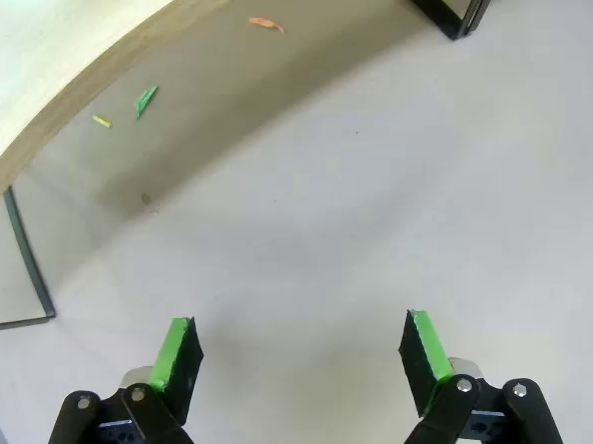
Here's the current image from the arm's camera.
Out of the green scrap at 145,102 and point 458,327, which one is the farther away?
the green scrap at 145,102
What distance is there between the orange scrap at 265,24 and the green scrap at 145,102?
approximately 114 millimeters
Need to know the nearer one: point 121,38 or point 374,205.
point 121,38
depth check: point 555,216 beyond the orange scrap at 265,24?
no
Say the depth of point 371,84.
approximately 244 millimeters
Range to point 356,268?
approximately 233 millimeters
